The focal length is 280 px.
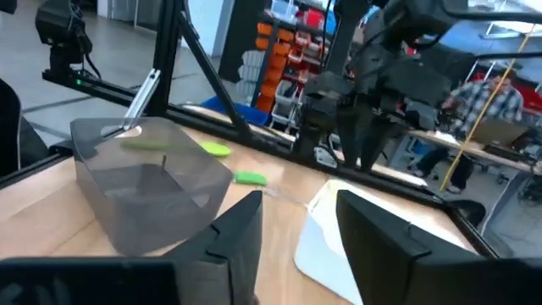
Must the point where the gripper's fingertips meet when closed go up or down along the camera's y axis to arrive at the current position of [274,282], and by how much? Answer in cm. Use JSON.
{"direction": "down", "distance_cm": 13.1}

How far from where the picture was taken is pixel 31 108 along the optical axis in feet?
6.884

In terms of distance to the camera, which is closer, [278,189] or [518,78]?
[278,189]

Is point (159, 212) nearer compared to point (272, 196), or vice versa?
point (159, 212)

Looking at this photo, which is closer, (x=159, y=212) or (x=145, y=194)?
(x=159, y=212)

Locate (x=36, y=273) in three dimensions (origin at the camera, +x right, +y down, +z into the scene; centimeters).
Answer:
(-3.0, 1.5, 3.5)

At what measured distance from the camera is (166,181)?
42.6 centimetres

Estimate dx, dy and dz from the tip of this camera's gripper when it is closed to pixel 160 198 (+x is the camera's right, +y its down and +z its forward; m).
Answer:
(-0.119, 0.025, 0.156)

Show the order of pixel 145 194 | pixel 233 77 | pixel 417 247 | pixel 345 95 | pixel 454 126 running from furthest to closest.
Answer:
pixel 233 77, pixel 454 126, pixel 145 194, pixel 345 95, pixel 417 247

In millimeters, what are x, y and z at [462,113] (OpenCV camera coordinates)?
(1638, -341, 2332)

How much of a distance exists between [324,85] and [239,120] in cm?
34.4

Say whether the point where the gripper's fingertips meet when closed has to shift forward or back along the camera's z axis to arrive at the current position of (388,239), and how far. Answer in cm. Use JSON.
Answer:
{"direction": "back", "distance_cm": 4.2}

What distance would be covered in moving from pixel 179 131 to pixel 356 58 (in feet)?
0.911

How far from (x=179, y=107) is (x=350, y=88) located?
48.4 centimetres

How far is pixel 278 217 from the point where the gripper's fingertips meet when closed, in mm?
332

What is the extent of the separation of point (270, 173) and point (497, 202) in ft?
9.366

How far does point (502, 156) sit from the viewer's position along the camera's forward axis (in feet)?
7.002

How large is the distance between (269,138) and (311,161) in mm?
114

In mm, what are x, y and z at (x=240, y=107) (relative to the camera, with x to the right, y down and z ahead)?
(-290, -417, 2460)

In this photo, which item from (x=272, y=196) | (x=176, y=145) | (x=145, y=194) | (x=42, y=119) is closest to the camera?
(x=145, y=194)

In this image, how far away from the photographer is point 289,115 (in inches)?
89.14

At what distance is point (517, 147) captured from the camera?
2.382 m

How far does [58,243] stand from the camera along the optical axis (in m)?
0.276

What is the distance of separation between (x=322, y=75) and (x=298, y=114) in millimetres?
311

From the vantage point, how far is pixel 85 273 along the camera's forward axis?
35mm

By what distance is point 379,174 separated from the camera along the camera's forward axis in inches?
27.27

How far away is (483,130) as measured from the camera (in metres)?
2.310
